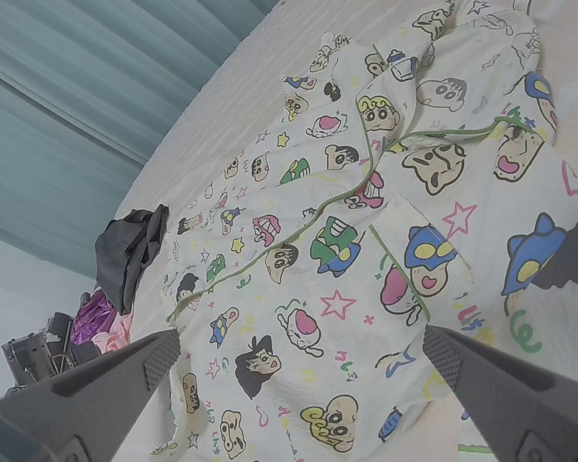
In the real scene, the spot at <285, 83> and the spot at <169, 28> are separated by 1.342 metres, point to point.
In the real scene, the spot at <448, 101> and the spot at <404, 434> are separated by 0.262 metres, point to point.
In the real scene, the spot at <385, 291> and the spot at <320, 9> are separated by 0.667 metres, point to point.
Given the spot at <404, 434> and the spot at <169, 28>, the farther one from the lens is the spot at <169, 28>.
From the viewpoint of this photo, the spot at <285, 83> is 0.332 metres away.
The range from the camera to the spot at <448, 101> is 0.192 metres.
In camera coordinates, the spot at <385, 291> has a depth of 0.175 metres.
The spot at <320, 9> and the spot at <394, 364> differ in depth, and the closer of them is the spot at <394, 364>.
